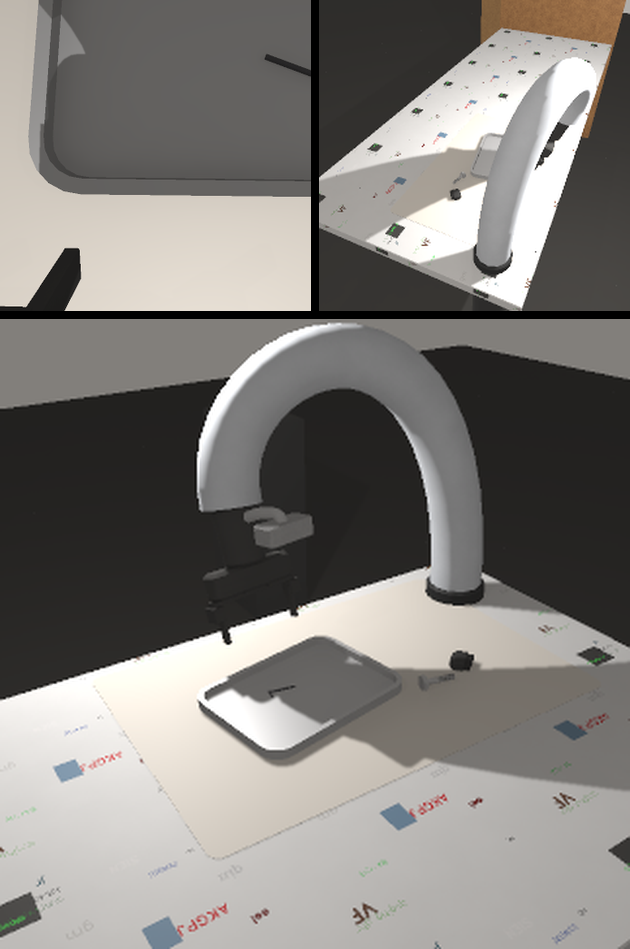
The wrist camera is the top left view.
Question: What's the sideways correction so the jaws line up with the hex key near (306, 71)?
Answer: Best guess: 1.5 inches right.

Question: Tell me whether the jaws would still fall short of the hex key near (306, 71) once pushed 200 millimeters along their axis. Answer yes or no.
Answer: No

